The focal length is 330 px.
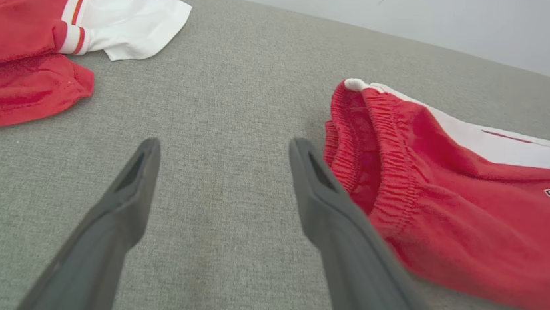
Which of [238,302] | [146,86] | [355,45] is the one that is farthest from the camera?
[355,45]

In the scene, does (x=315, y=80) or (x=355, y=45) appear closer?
(x=315, y=80)

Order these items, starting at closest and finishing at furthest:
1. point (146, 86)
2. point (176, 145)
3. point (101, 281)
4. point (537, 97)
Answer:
1. point (101, 281)
2. point (176, 145)
3. point (146, 86)
4. point (537, 97)

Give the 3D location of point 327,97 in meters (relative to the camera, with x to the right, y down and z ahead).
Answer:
(0.044, -0.050, 0.288)

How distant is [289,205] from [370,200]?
0.156ft

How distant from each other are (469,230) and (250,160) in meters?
0.123

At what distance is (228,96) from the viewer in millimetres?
247

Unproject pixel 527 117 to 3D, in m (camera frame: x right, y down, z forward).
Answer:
(0.279, -0.044, 0.400)

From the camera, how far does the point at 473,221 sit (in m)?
0.194

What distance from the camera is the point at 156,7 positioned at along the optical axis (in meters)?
0.279

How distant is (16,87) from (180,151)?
11.2 centimetres

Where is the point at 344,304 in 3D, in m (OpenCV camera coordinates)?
(0.014, 0.030, 0.073)

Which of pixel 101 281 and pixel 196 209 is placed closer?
pixel 101 281

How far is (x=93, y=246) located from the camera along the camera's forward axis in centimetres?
6.5

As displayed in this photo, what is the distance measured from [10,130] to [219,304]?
158 mm

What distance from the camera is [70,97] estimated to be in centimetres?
18.6

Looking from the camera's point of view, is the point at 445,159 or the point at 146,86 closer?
the point at 146,86

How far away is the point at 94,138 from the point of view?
18.9 centimetres

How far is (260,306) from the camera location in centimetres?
17.8

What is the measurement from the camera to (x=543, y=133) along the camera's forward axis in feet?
1.261

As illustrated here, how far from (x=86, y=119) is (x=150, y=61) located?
0.254ft

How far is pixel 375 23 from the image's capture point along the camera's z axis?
645 mm

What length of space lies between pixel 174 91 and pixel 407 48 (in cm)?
33.3
